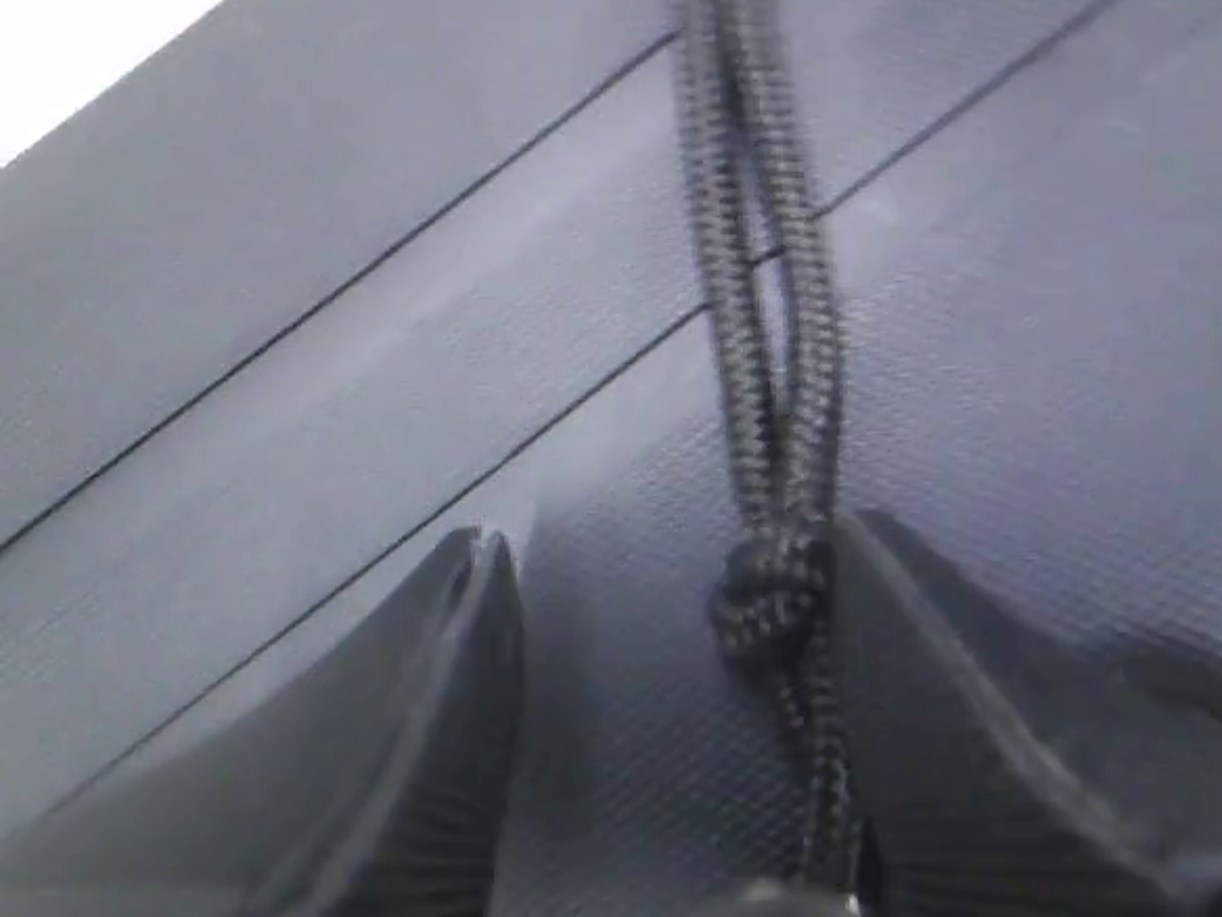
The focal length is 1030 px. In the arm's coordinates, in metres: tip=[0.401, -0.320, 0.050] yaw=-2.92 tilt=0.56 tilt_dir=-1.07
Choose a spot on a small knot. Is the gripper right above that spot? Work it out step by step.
Small knot: at (768, 601)
Spot straight below the gripper: (688, 638)
Error right in the picture ≈ 0.010 m
Error up in the picture ≈ 0.005 m
Picture right, in the arm's axes = (cos(yaw), sin(yaw)) = (cos(-2.92), sin(-2.92)) = (-0.976, -0.220)
Picture up, in the arm's axes = (-sin(yaw), cos(yaw)) = (0.220, -0.976)
Move = error right × picture right + error up × picture up = 0.010 × (-0.976, -0.220) + 0.005 × (0.220, -0.976) = (-0.009, -0.007) m
Goal = tip + move = (0.401, -0.320) + (-0.009, -0.007) = (0.392, -0.327) m
Distance to move = √((-0.009)² + (-0.007)²) = 0.011 m
Lined up (within 0.02 m)? 0.011 < 0.02, so yes
